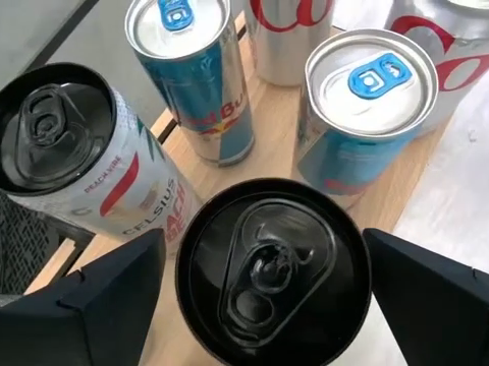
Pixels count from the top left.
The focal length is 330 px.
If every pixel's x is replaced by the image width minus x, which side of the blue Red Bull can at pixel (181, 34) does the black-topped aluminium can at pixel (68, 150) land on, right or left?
Right.
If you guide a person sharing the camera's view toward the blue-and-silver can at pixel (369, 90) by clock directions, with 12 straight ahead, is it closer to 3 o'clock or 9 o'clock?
3 o'clock.
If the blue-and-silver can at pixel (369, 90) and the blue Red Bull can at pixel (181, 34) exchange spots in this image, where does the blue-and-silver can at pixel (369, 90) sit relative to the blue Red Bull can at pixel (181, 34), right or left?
Left.
